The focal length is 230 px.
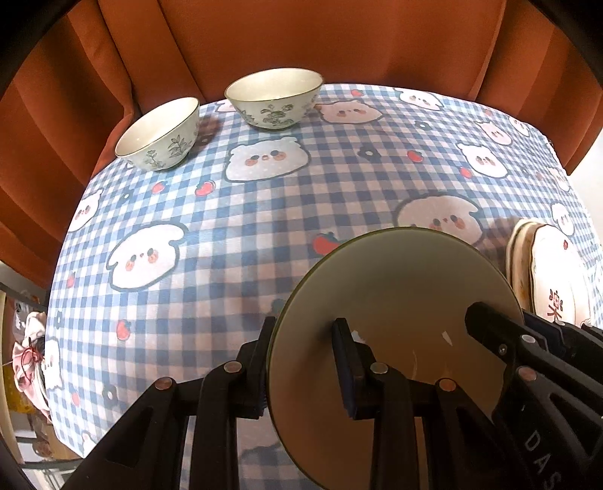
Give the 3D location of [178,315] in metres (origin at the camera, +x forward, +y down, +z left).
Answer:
(0.183, 0.046, 0.112)

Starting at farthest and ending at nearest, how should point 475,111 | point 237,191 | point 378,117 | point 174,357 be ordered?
point 475,111 → point 378,117 → point 237,191 → point 174,357

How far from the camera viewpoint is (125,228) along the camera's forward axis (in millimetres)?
228

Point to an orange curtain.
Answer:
(301,37)

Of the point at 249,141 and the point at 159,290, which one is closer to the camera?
the point at 159,290

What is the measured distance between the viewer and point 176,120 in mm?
249

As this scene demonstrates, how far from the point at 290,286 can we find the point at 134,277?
0.559 feet

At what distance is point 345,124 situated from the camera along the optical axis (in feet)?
0.925

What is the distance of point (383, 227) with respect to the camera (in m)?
0.211

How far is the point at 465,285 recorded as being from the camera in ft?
0.332

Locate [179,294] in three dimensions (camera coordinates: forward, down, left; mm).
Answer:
(192, 28, 115)

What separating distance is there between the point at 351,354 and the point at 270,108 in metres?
0.250

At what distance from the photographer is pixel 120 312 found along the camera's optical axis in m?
0.185

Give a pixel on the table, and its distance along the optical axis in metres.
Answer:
[264, 226], 0.216 metres

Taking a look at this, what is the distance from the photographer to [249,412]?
6.4 centimetres

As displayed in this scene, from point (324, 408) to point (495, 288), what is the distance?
10.7 centimetres

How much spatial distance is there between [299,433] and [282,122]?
11.56 inches

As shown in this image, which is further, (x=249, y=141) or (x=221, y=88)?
(x=221, y=88)

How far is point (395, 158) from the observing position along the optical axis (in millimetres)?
252
